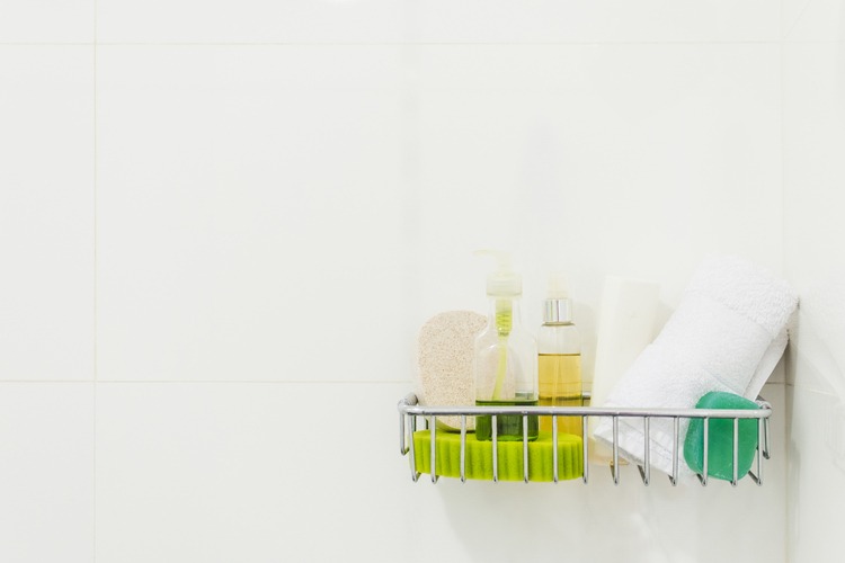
[INFO] the soap dispenser bottle at pixel (505,358) width estimate (meters): 0.06
[INFO] the folded white towel at pixel (703,354) vs the shower caddy bigger: shower caddy
[INFO] width of the folded white towel at pixel (703,354) (meters): 0.11
[INFO] the green sponge at pixel (504,457) measured length (meters): 0.15
